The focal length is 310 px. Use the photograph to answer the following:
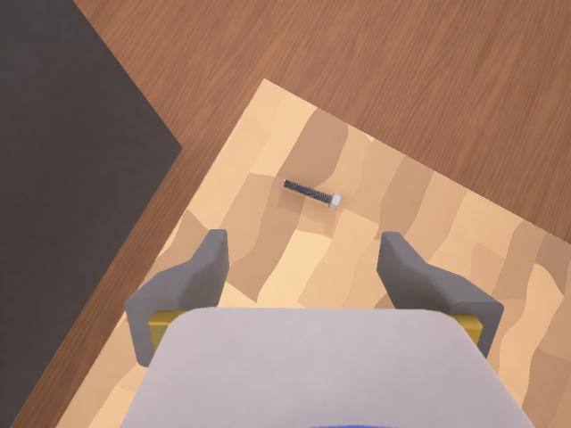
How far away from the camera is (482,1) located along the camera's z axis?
1.33 metres

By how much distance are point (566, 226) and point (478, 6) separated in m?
0.97

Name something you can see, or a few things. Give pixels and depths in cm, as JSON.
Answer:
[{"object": "bolt", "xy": [315, 194], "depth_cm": 36.6}]

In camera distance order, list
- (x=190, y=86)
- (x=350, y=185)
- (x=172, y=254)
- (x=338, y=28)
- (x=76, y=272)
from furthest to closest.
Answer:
1. (x=338, y=28)
2. (x=190, y=86)
3. (x=76, y=272)
4. (x=350, y=185)
5. (x=172, y=254)

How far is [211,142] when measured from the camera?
3.823 ft

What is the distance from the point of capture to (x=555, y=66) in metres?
1.31

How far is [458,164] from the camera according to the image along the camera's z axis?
4.017 ft

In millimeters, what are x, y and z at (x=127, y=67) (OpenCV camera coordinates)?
(-595, -551, 1179)

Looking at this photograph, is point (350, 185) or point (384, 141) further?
point (384, 141)

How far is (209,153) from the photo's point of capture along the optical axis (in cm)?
115.9

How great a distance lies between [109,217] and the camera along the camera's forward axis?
0.92 metres

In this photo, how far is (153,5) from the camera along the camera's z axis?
1218 mm

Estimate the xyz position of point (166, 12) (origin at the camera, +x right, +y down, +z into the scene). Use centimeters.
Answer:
(-46.2, -78.1, 121.9)

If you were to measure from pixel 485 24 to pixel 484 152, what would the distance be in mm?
557

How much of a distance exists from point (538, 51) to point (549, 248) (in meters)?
1.39

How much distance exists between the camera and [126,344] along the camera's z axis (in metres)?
0.34

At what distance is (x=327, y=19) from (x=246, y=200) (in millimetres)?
1198
